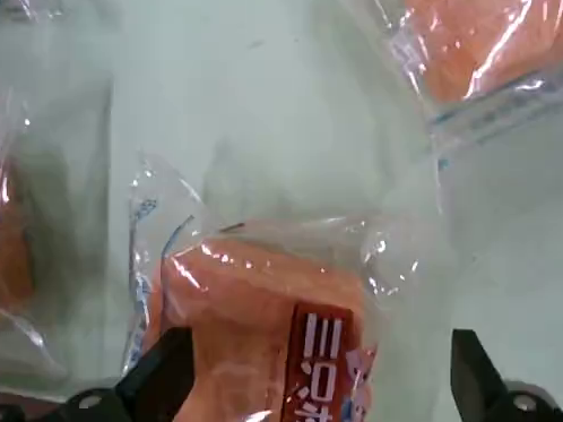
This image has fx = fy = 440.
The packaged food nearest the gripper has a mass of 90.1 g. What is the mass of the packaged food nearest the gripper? 90.1 g
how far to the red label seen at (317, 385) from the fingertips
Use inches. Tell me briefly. Measured at the fingertips, my distance to the red label seen at (317, 385) is 0.8 in.
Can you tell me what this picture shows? A gripper's two dark fingers are near a clear plastic packet of orange-brown food, with other similar packets partly in view on a pale green surface.
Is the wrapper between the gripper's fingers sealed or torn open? It looks sealed around the food inside.
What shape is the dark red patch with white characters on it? It is roughly rectangular.
